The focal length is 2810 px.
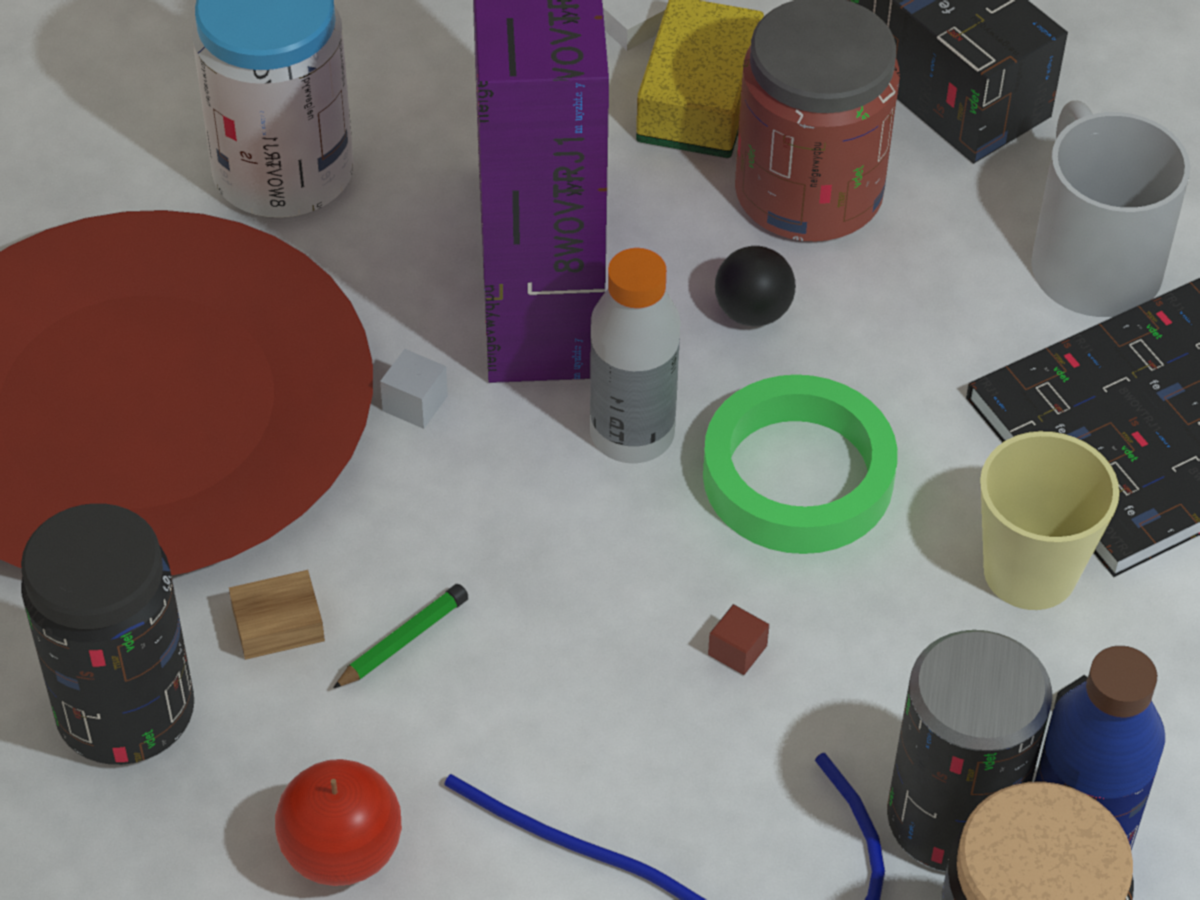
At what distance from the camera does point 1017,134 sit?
5.483 feet

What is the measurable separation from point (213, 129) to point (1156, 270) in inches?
21.14

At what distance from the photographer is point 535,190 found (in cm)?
143.4

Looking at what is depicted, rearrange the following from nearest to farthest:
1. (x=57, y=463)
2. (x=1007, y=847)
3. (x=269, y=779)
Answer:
1. (x=1007, y=847)
2. (x=269, y=779)
3. (x=57, y=463)

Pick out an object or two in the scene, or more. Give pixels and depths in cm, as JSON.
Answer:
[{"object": "plate", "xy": [174, 380], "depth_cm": 154.9}, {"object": "mug", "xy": [1099, 238], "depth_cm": 154.0}]

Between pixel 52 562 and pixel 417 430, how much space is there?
27.9 cm

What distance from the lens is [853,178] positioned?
5.183 feet

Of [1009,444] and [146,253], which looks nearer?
[1009,444]

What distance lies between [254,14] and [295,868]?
1.588 ft

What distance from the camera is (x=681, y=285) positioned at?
63.02 inches

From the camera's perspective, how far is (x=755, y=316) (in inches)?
61.30

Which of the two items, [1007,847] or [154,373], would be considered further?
[154,373]

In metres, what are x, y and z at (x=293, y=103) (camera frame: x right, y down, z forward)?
(-0.170, -0.192, 1.552)

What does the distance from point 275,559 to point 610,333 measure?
0.21m

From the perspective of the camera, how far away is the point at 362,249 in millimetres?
1615

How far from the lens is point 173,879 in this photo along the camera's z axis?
4.474 ft

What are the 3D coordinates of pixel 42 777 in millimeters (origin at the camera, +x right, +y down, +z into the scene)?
(-278, 163, 1398)

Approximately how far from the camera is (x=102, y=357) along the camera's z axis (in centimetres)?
155.9
